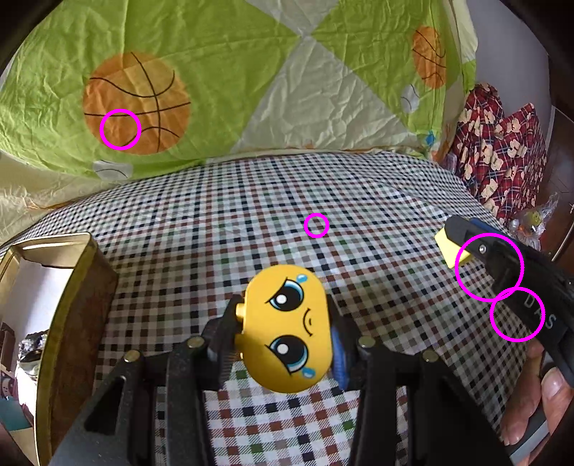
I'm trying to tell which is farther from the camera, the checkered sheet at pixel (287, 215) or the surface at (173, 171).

the surface at (173, 171)

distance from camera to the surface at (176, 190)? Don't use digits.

twenty-six centimetres

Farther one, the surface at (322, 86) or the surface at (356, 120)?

the surface at (356, 120)

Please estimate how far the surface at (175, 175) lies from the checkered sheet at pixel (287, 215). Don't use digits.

twenty centimetres

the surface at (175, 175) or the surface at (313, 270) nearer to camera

the surface at (313, 270)

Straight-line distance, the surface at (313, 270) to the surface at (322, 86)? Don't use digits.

twenty-eight centimetres

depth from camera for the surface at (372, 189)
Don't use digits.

twenty-eight centimetres

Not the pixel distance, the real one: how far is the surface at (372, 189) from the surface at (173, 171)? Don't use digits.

thirty centimetres

